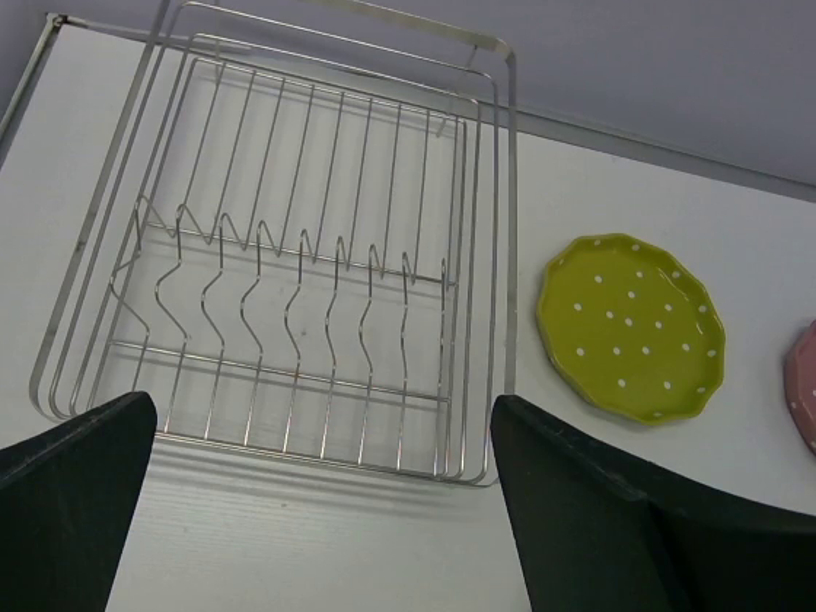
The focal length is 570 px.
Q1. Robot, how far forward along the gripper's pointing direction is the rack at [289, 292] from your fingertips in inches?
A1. 10.7 inches

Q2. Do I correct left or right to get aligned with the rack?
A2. left

